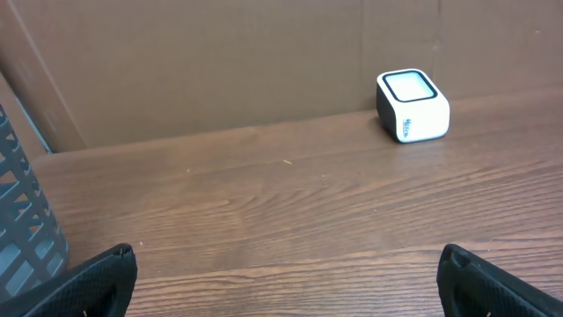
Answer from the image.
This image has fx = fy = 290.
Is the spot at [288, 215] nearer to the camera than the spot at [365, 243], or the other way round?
The spot at [365, 243]
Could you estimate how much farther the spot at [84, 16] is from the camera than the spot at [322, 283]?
25.7 centimetres
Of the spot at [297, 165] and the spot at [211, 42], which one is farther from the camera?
The spot at [211, 42]
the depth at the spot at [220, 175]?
46.6 centimetres
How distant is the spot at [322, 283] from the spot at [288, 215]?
10.5 centimetres
